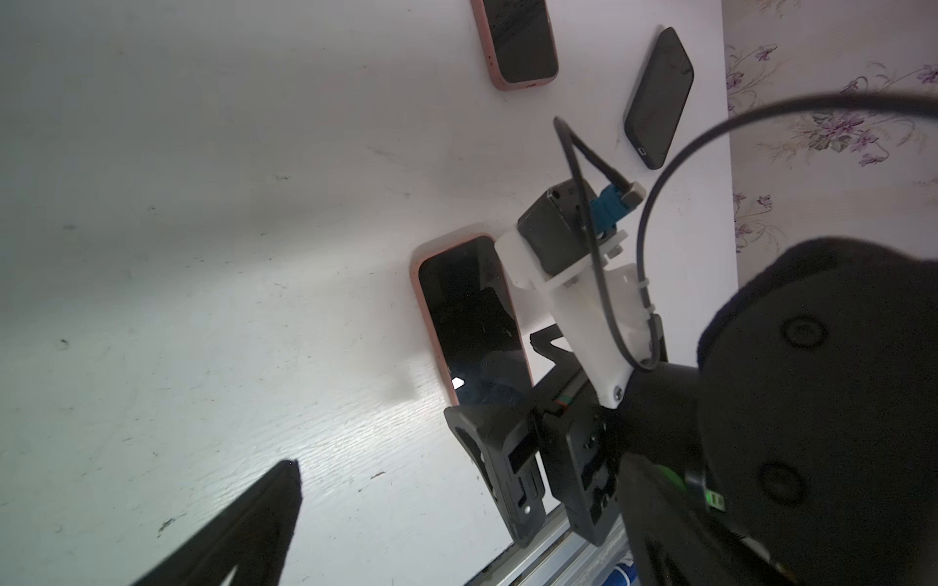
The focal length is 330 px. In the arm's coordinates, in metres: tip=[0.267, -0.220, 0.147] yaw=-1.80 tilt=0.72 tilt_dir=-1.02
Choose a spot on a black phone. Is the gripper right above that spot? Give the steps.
Black phone: pixel (460, 285)
Spot straight below the gripper: (350, 375)
Offset right in the picture ≈ 0.083 m
Offset up in the picture ≈ 0.055 m
Picture right, in the arm's axes = (cos(yaw), sin(yaw)) = (cos(-1.80), sin(-1.80)) = (-0.227, -0.974)
Picture up, in the arm's axes = (-sin(yaw), cos(yaw)) = (0.974, -0.227)
Move = offset right · picture right + offset up · picture up = 0.083 · (-0.227, -0.974) + 0.055 · (0.974, -0.227) = (0.035, -0.093) m
Target = tip + move = (0.267, -0.220) + (0.035, -0.093) = (0.302, -0.313) m
Length of the move = √(0.035² + (-0.093)²) = 0.099 m
Lined up (within 0.02 m)? 0.099 ≥ 0.02, so no
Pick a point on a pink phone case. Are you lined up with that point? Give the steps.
Pink phone case: pixel (506, 86)
Spot straight below the gripper: (350, 375)
Offset right in the picture ≈ 0.120 m
Offset up in the picture ≈ 0.207 m
Picture right, in the arm's axes = (cos(yaw), sin(yaw)) = (cos(-1.80), sin(-1.80)) = (-0.227, -0.974)
Picture up, in the arm's axes = (-sin(yaw), cos(yaw)) = (0.974, -0.227)
Move = offset right · picture right + offset up · picture up = 0.120 · (-0.227, -0.974) + 0.207 · (0.974, -0.227) = (0.174, -0.164) m
Target = tip + move = (0.267, -0.220) + (0.174, -0.164) = (0.441, -0.384) m
Length of the move = √(0.174² + (-0.164)²) = 0.239 m
Lined up (within 0.02 m)? 0.239 ≥ 0.02, so no
